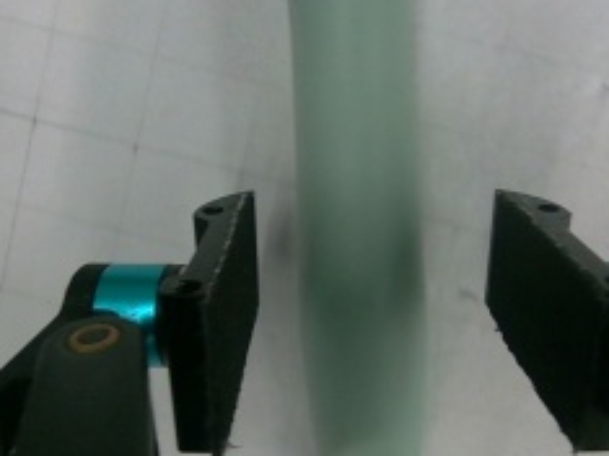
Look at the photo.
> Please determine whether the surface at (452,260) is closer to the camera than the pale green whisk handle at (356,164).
no
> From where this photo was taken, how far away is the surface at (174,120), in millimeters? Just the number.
124
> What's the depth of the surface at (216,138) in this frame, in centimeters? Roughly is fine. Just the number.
12
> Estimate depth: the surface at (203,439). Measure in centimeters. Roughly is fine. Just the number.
7
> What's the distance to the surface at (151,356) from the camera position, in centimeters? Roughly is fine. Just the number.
7
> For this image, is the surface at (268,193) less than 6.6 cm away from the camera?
no
